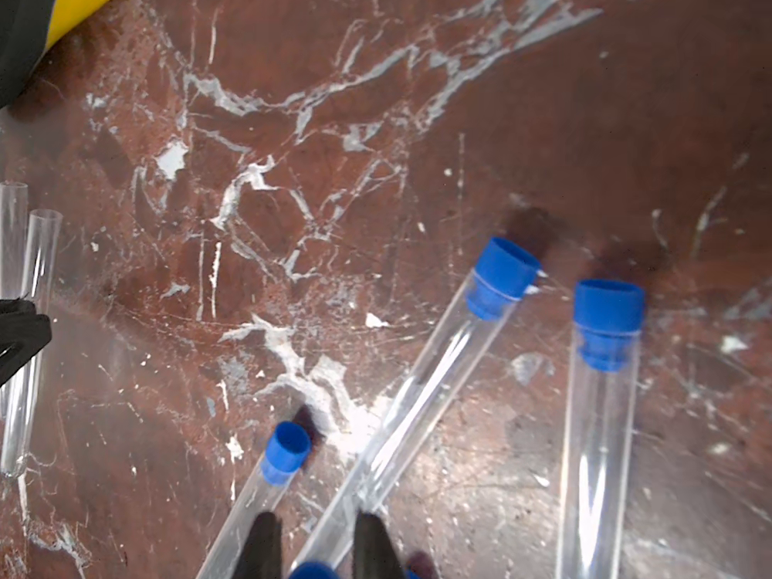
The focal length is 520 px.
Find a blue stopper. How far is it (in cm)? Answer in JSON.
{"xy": [508, 267], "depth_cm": 14.2}
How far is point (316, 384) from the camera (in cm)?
20.2
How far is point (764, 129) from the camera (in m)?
0.119
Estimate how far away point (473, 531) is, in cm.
16.9
